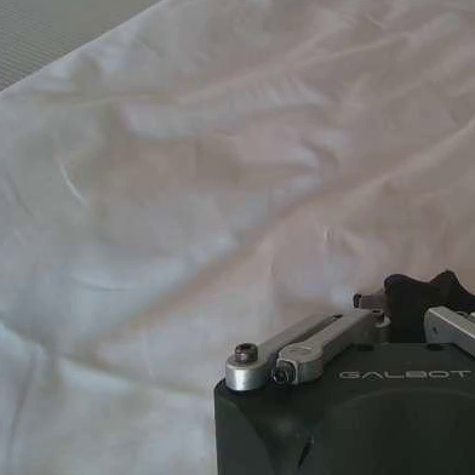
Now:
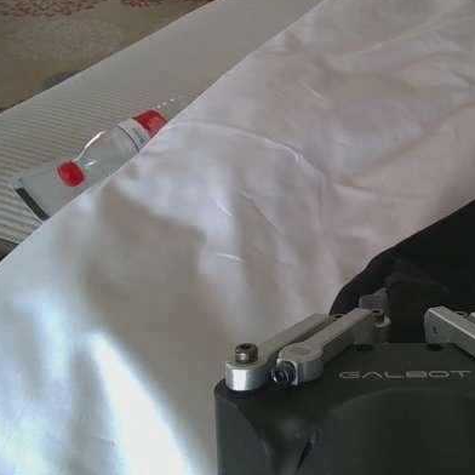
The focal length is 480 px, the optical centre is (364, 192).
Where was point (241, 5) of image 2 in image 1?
out of view
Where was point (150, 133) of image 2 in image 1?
out of view
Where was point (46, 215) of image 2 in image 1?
out of view
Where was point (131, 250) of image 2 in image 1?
out of view
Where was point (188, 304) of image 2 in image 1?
out of view
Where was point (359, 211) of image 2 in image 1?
[83, 421]
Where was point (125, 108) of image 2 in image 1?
out of view
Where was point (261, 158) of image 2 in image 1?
out of view
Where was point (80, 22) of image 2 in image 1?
out of view
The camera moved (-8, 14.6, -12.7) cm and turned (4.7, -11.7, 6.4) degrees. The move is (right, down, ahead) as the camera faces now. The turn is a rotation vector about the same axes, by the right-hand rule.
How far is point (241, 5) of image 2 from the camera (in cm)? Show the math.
Same point in image 1: out of view, so can't triangulate
Depth ≈ 125.9 cm
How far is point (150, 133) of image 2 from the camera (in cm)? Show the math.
Same point in image 1: out of view, so can't triangulate
Depth ≈ 66.7 cm
